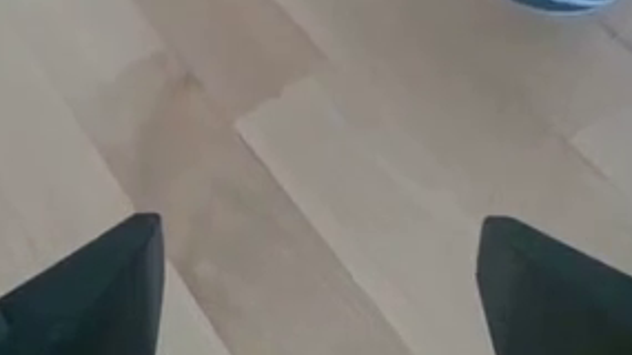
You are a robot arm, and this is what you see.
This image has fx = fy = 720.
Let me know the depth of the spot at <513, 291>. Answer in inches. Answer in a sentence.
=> The spot at <513, 291> sits 3.8 in from the camera.
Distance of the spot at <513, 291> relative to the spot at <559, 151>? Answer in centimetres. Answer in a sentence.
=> distance from the spot at <559, 151> to the spot at <513, 291> is roughly 18.3 cm
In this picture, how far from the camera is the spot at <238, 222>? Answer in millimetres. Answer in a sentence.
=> From where the picture was taken, the spot at <238, 222> is about 255 mm away.
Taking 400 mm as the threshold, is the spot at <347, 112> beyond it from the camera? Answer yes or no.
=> No.
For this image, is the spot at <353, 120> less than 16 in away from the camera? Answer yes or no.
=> Yes.
